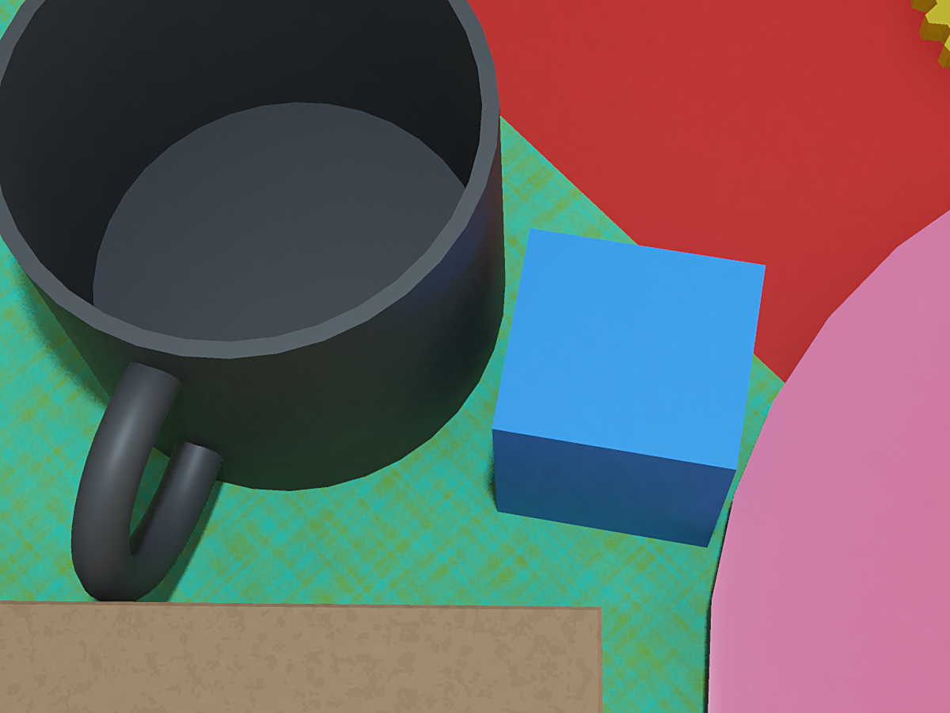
the block located at [625, 387] vs the mug located at [249, 236] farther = The mug.
measured depth of the spot at [853, 554] = 348 millimetres.
the spot at [187, 107] camera depth = 384 millimetres.
the block located at [625, 387] to the mug located at [249, 236] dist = 106 millimetres.
additional distance the spot at [259, 114] beyond the spot at [555, 463] = 68 millimetres.
the spot at [205, 437] distance from lens = 340 millimetres.
